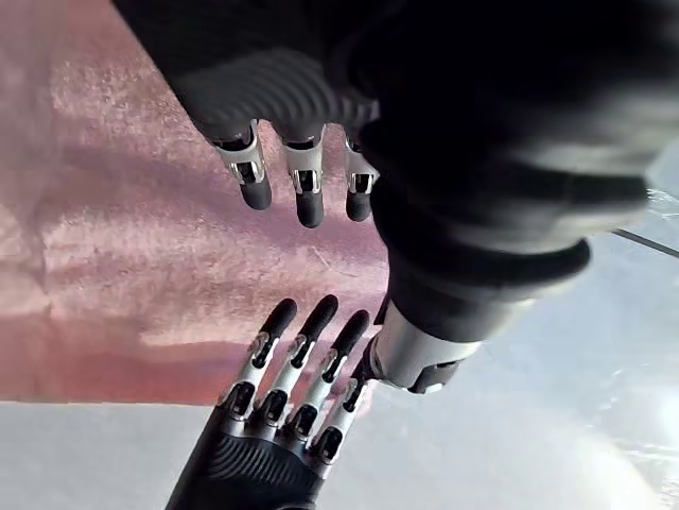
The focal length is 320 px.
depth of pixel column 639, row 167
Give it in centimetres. ~5.1 centimetres
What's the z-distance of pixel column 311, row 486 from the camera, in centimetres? ~15.9 centimetres
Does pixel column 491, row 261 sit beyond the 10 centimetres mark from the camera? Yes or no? no
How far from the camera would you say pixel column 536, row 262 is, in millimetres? ~65 millimetres
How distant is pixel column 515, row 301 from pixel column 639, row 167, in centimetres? ~3.4 centimetres
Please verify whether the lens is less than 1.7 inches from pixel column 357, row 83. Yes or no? no
